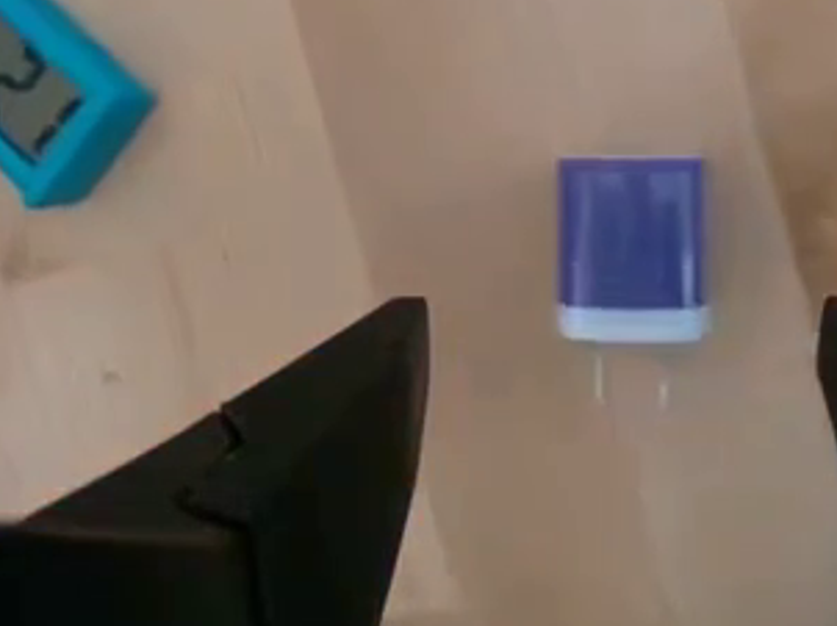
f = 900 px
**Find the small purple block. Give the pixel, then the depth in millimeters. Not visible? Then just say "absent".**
(633, 239), 170 millimetres

